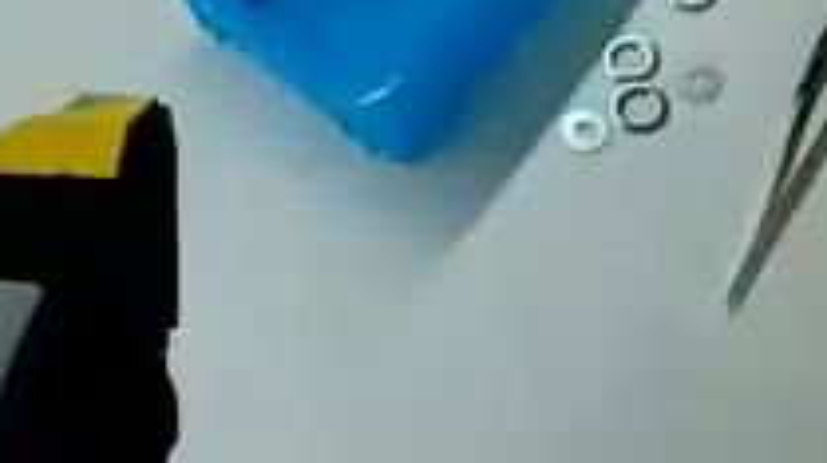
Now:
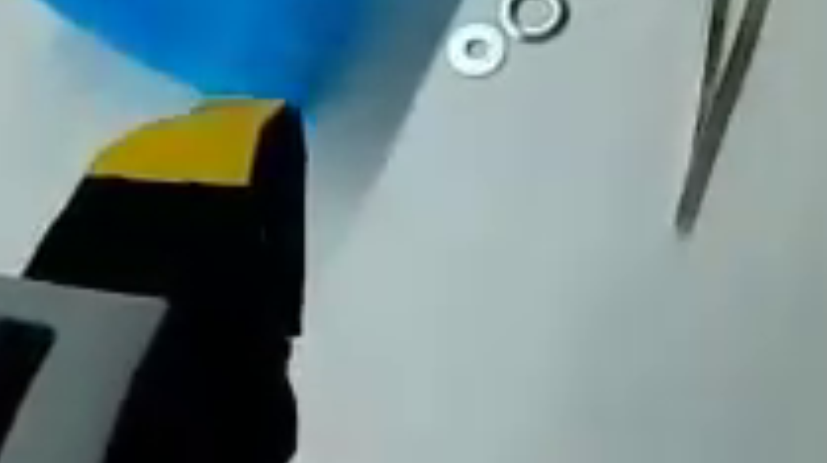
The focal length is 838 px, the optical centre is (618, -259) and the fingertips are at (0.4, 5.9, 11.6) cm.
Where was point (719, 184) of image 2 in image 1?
[769, 277]
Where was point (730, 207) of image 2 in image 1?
[776, 299]
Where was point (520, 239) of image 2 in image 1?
[590, 296]
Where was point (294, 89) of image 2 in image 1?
[413, 136]
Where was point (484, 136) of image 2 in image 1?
[576, 210]
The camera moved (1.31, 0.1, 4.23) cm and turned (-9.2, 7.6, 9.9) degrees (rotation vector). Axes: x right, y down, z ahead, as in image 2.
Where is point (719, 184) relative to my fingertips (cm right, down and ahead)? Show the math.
Same point in image 1: (769, 277)
Lens distortion: too large to triangulate
Depth by eye ≈ 18.8 cm
Right of the camera ≈ 2.5 cm
Down from the camera ≈ 11.1 cm
Offset = (right, down, depth) − fingertips = (2.5, 11.1, 18.8) − (0.4, 5.9, 11.6) = (2.1, 5.2, 7.2) cm
Would closing now pinch that exact spot? no
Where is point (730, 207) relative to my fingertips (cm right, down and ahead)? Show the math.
Same point in image 1: (776, 299)
Lens distortion: too large to triangulate
Depth by eye ≈ 18.3 cm
Right of the camera ≈ 2.8 cm
Down from the camera ≈ 11.5 cm
Offset = (right, down, depth) − fingertips = (2.8, 11.5, 18.3) − (0.4, 5.9, 11.6) = (2.4, 5.6, 6.7) cm
Would closing now pinch that exact spot? no
